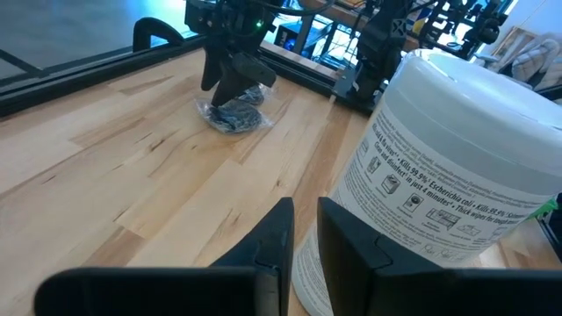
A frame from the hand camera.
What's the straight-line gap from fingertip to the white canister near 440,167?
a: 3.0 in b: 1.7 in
a

